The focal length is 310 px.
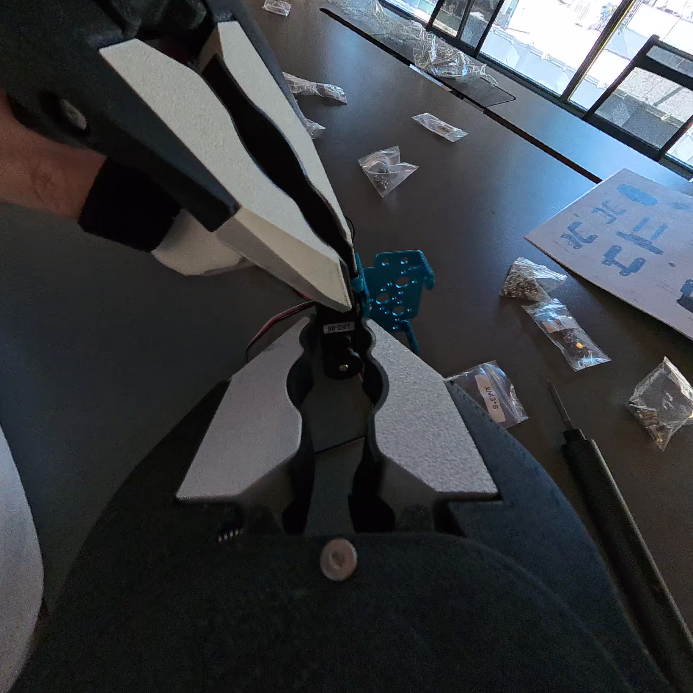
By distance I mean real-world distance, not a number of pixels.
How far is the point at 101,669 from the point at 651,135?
2.583 metres

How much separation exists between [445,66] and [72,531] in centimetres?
69.6

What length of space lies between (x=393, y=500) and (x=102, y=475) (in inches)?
5.40

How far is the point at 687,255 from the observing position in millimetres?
309

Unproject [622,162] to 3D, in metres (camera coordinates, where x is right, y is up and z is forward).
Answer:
(0.387, 0.257, 0.432)

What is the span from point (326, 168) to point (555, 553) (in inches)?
12.59

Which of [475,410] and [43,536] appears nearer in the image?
[475,410]

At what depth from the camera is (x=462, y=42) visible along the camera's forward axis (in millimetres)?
2031

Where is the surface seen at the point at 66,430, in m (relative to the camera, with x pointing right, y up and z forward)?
(-0.131, -0.040, 0.142)

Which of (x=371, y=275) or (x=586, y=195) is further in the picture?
(x=586, y=195)

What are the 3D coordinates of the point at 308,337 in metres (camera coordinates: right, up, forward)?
(-0.015, 0.004, 0.123)

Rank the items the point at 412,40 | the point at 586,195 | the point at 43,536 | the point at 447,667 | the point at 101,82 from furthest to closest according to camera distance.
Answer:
the point at 412,40 > the point at 586,195 > the point at 43,536 > the point at 101,82 > the point at 447,667

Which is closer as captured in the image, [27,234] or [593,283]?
[27,234]

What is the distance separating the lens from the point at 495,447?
7.4 cm

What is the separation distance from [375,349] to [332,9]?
2.480 feet

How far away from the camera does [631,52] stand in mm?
2295

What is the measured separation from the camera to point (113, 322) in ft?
0.571

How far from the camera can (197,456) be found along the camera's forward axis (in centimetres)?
7.1

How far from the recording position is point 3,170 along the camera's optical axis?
0.084 metres

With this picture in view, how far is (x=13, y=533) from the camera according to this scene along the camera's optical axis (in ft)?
0.373

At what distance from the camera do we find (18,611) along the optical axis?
0.343 ft

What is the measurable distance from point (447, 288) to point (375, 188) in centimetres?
12.9

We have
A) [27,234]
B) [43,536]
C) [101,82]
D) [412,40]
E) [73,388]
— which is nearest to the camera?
[101,82]
